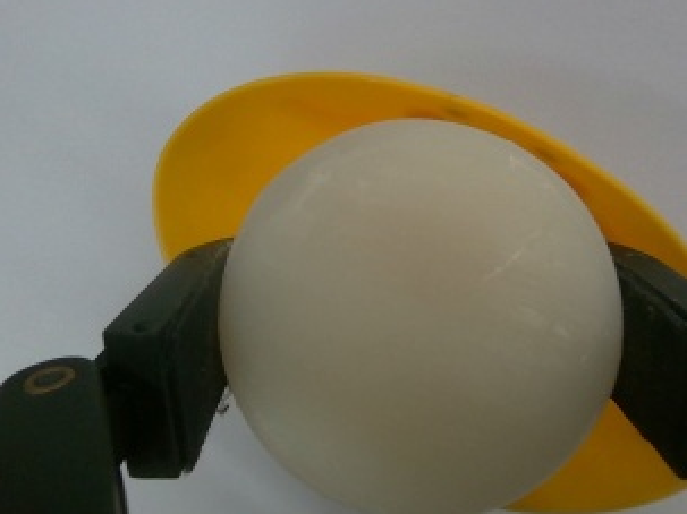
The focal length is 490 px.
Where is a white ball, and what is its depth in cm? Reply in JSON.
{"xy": [420, 329], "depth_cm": 7.5}
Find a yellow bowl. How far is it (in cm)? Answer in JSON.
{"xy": [257, 125], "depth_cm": 10.9}
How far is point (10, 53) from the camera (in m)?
0.182
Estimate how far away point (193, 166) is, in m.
0.108
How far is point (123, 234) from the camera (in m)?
0.174
